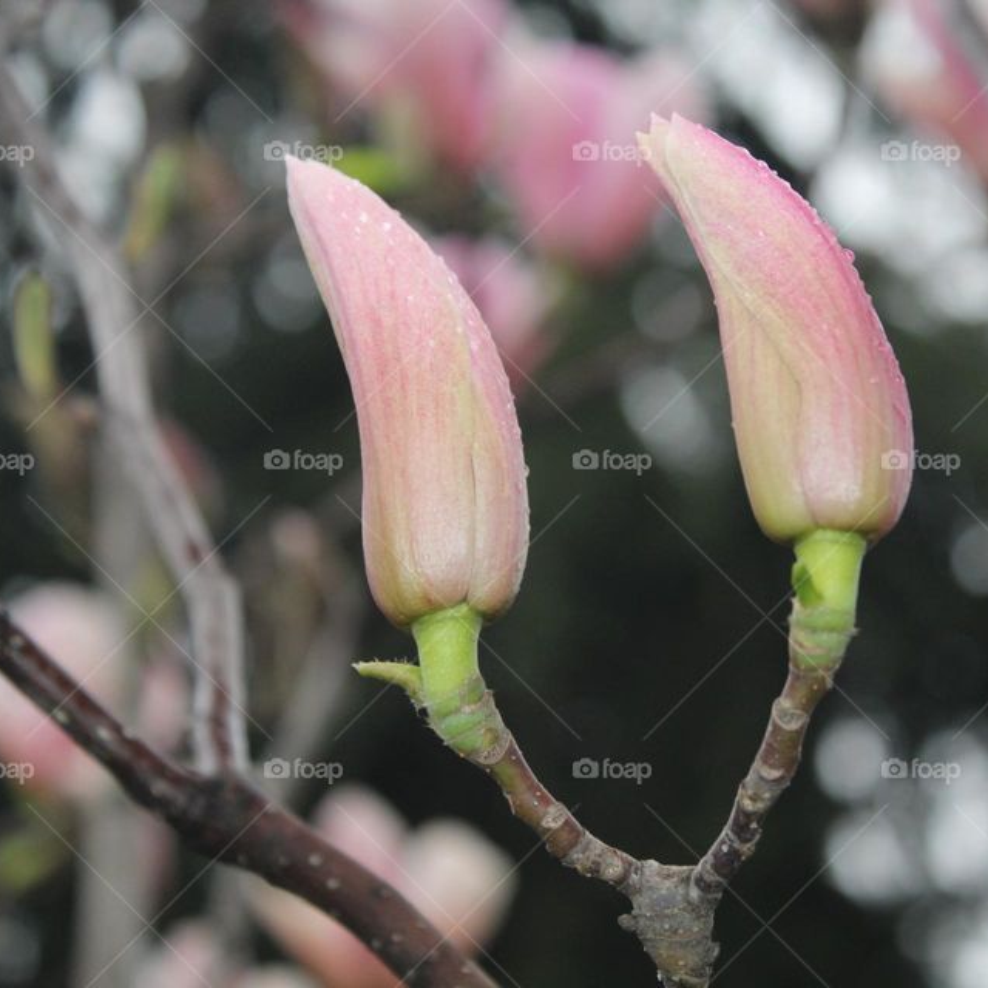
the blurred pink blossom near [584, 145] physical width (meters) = 0.06
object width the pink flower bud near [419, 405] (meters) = 0.02
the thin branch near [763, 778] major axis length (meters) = 0.03
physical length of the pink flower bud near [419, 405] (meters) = 0.06
